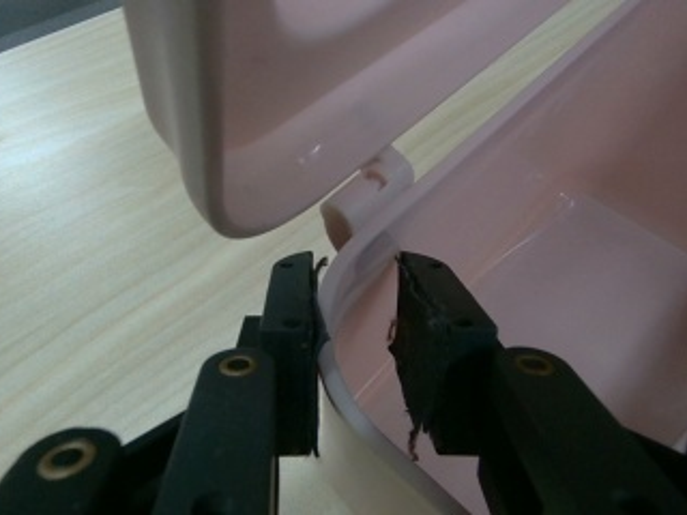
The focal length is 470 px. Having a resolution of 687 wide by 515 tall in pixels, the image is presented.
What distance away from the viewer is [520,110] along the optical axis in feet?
0.442

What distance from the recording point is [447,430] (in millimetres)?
80

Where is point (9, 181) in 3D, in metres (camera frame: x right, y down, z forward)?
(-0.189, -0.043, 0.252)

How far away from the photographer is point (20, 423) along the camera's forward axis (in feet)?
0.603

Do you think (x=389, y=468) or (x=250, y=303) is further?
(x=250, y=303)

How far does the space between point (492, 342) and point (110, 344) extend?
0.602ft

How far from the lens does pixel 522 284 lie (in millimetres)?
231

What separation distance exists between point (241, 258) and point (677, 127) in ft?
0.705

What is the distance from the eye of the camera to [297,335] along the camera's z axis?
7.7 cm

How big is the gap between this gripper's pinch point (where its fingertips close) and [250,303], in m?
0.116

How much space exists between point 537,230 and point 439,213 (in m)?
0.130

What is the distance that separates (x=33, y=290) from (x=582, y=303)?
265 millimetres

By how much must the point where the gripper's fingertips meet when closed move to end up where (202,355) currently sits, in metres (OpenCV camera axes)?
(-0.066, 0.036, 0.090)

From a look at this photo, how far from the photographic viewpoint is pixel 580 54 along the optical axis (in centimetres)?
15.0

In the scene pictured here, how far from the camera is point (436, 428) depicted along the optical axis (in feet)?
0.263

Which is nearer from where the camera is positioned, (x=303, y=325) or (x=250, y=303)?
(x=303, y=325)

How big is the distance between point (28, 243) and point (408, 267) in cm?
22.0

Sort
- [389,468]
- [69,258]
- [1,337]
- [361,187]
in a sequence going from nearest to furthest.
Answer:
[389,468] < [361,187] < [1,337] < [69,258]

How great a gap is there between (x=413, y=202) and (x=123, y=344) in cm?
15.8

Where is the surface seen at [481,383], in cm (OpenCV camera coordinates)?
(2.2, 2.0, 7.6)

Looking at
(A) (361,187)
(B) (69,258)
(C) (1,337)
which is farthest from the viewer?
(B) (69,258)

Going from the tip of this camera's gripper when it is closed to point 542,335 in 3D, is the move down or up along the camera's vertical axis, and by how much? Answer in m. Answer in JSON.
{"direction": "down", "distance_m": 0.029}

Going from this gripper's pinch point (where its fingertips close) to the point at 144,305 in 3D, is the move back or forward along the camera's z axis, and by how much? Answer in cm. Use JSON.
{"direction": "forward", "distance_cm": 10.1}

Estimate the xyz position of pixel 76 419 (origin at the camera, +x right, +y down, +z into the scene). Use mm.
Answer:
(-110, 67, 186)

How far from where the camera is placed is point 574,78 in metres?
0.163

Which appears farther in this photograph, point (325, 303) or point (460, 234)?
point (460, 234)

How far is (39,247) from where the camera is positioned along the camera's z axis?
23.0 centimetres
